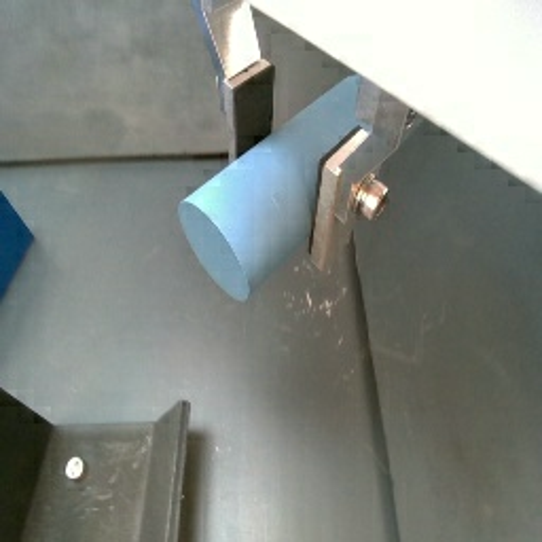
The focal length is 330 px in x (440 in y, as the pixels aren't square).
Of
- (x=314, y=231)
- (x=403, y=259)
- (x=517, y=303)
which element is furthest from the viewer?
(x=403, y=259)

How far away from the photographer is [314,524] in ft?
0.64

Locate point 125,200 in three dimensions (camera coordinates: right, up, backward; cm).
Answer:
(-13.6, 5.4, -32.4)

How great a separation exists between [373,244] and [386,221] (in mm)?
16

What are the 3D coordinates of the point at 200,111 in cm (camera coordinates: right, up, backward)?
(-6.4, 12.2, -33.0)

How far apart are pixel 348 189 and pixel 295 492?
0.15m

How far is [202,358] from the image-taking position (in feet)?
0.81

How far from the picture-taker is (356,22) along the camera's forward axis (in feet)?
0.24

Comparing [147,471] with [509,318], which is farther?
[147,471]

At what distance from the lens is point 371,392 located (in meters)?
0.23

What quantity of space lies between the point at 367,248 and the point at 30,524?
0.26 m

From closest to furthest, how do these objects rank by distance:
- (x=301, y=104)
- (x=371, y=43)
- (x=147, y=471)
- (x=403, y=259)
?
1. (x=371, y=43)
2. (x=147, y=471)
3. (x=403, y=259)
4. (x=301, y=104)

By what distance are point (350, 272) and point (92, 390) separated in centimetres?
20.9

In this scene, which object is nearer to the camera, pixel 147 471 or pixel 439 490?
pixel 439 490

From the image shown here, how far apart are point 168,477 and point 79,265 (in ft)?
0.59

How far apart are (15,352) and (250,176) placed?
239 millimetres

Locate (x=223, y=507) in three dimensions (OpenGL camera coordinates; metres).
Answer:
(-0.025, -0.107, -0.201)

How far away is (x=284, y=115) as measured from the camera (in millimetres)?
327

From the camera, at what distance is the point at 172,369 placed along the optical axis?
24.3cm

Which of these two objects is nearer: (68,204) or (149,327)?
(149,327)

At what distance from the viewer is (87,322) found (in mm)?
264

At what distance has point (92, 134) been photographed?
1.117ft

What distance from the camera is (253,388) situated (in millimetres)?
234
